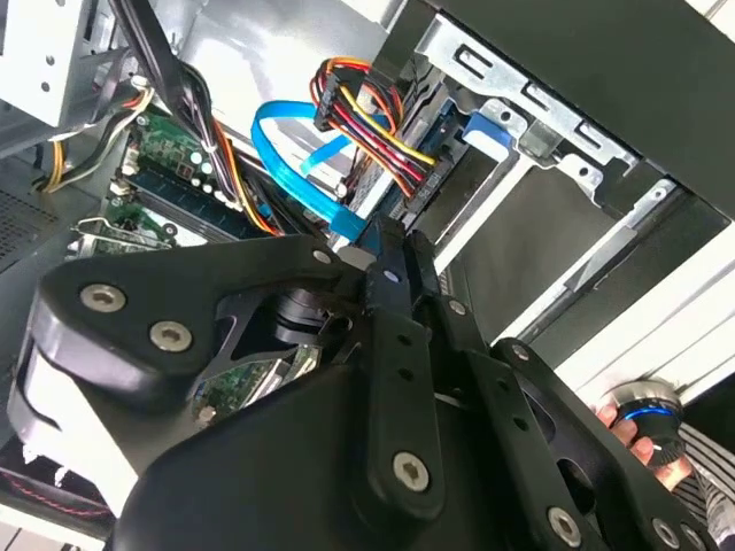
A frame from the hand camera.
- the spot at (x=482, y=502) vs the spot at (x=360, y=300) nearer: The spot at (x=482, y=502).
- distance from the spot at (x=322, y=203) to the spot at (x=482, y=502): 0.112 m.
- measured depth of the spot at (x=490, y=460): 0.081 m.
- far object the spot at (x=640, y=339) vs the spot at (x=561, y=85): The spot at (x=640, y=339).
